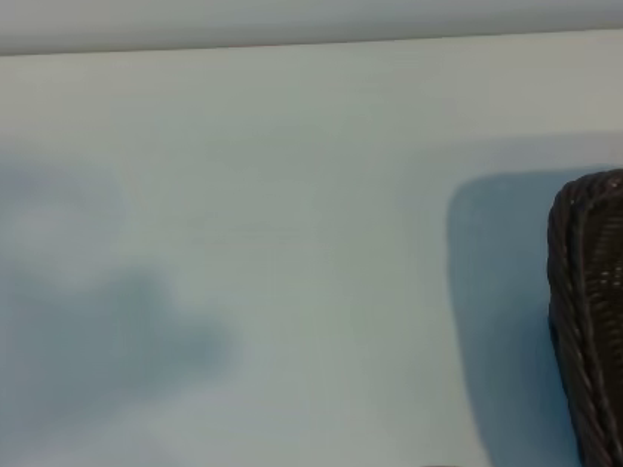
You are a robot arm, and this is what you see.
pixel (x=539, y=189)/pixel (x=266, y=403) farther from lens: Pixel (x=539, y=189)
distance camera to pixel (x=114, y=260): 18.3 inches
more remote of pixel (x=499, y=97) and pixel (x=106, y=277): Pixel (x=499, y=97)
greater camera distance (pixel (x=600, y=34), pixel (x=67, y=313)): Pixel (x=600, y=34)
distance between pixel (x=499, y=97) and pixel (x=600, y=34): 4.4 inches
